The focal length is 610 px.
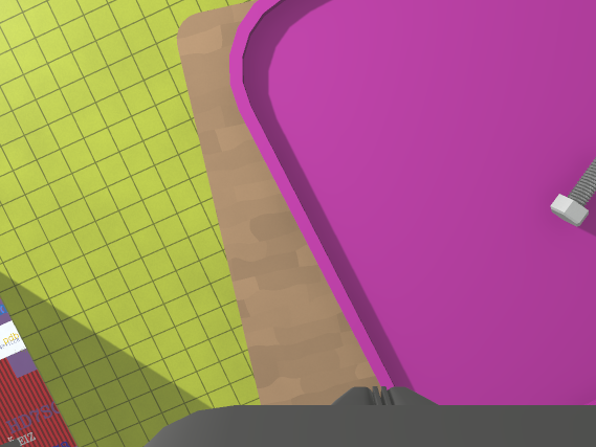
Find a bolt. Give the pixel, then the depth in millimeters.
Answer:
(582,192), 298 millimeters

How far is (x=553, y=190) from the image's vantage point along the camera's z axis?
0.309 m

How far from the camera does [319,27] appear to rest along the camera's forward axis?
30.0 centimetres

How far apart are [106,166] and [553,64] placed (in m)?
0.229

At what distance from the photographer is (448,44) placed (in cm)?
30.1

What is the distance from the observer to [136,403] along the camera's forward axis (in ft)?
1.073

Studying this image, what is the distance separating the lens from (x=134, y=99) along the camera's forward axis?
308 mm

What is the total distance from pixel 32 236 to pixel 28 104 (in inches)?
2.64

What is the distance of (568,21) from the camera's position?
0.299m

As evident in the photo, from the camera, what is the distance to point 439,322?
0.317m

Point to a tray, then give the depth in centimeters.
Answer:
[475, 161], 30.8 centimeters

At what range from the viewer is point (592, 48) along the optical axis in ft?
0.987

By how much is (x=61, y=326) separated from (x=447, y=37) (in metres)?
0.246

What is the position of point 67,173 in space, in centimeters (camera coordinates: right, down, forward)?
(-11.7, -2.6, 31.2)

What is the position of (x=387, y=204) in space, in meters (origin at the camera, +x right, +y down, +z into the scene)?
(0.045, -0.010, 0.310)
